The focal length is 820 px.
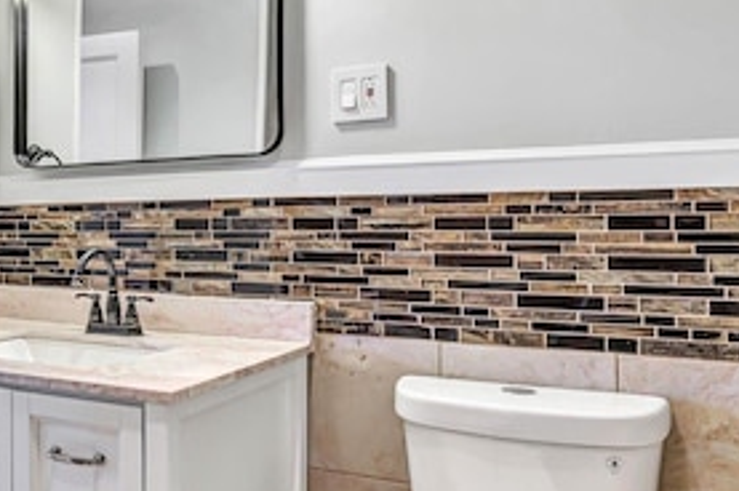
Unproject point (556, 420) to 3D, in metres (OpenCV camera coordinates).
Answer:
(0.29, 0.29, 1.42)

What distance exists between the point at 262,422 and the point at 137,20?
1.02m

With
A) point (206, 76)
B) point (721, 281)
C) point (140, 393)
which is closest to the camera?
point (140, 393)

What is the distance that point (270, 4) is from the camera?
1.82 metres

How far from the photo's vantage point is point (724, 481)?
1566 mm

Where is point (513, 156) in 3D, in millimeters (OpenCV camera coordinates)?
(261, -171, 1669)

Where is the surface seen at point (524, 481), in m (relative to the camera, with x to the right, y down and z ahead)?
(0.25, 0.40, 1.45)

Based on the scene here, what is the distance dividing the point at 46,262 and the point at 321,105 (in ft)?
2.81

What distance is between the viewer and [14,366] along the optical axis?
4.56 feet

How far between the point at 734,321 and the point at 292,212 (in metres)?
0.85

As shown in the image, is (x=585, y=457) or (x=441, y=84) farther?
(x=441, y=84)

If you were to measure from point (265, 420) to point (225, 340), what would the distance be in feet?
0.87

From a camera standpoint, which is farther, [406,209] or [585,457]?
[406,209]

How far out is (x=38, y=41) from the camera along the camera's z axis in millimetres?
2057

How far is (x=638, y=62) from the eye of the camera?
1631 millimetres

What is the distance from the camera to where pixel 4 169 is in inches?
82.7

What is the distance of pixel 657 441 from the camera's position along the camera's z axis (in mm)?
1454

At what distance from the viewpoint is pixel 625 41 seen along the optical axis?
1637 mm

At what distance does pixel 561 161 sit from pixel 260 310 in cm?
69

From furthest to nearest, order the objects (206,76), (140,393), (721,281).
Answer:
1. (206,76)
2. (721,281)
3. (140,393)

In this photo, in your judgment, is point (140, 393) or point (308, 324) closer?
point (140, 393)

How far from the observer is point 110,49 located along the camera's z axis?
197 centimetres

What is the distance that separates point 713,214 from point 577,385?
38cm
